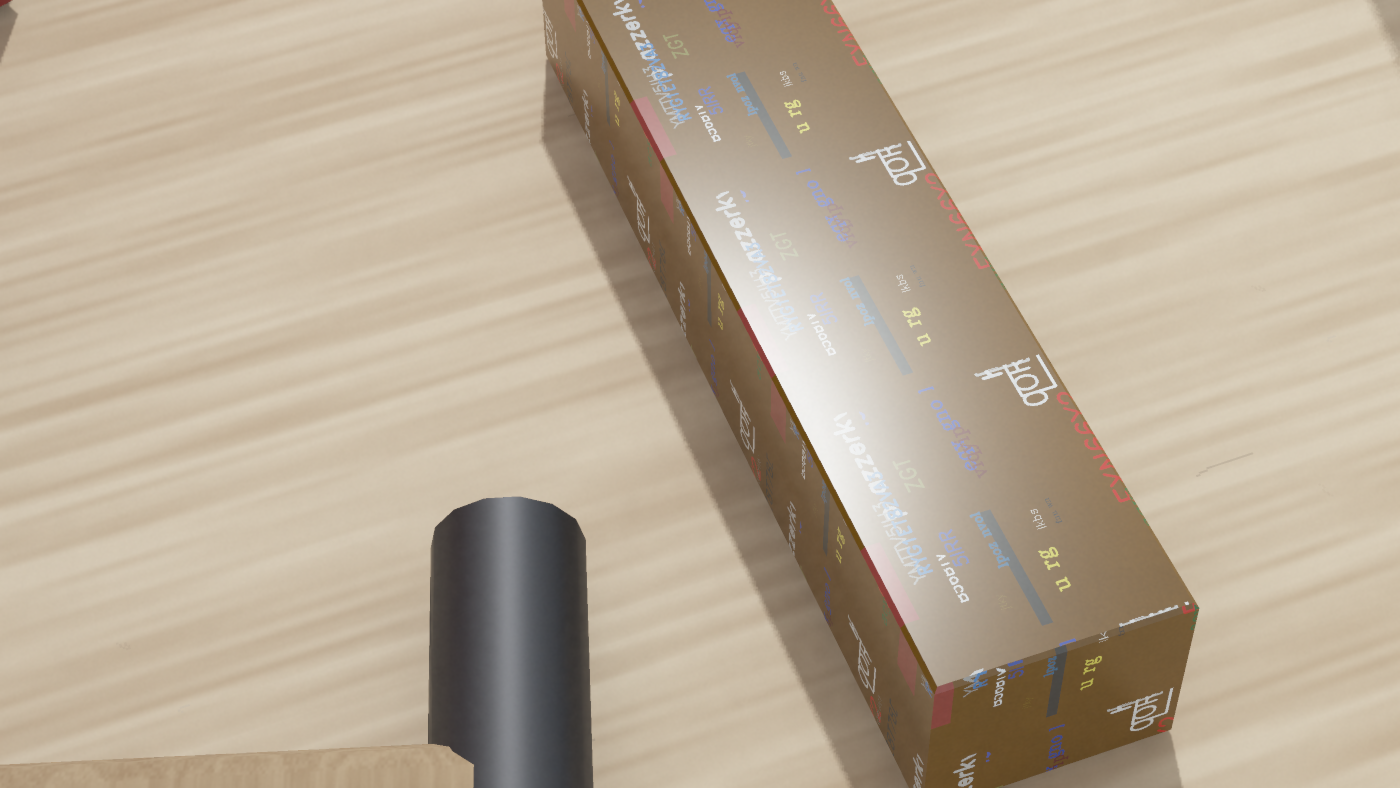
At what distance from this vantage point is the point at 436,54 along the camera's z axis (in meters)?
0.569

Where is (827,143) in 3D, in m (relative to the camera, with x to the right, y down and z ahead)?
(0.023, -0.046, 0.498)

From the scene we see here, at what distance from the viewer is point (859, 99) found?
50.6cm

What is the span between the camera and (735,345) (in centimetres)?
48.1

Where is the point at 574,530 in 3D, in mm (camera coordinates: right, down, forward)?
(-22, 23, 464)

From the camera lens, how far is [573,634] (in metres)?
0.449

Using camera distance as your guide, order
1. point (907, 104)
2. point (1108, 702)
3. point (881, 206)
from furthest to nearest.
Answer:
point (907, 104) > point (881, 206) > point (1108, 702)

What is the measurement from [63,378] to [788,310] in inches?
5.61

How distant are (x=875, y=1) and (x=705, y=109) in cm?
8.8

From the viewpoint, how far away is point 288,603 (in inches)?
18.85

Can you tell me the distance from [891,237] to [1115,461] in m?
0.060

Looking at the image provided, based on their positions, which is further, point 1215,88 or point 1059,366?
point 1215,88

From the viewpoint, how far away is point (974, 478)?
17.64 inches

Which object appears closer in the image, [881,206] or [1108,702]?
[1108,702]

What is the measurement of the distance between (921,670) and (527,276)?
141 mm

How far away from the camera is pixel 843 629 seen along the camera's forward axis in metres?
0.465

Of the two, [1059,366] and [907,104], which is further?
[907,104]

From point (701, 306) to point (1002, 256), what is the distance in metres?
0.069

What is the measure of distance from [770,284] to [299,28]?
150 millimetres

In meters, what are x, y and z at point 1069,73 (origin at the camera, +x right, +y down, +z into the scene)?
(0.077, -0.067, 0.563)

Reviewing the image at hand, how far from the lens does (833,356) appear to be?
465 millimetres

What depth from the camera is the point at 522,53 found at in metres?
0.569

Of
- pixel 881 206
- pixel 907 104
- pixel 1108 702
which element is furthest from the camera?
pixel 907 104
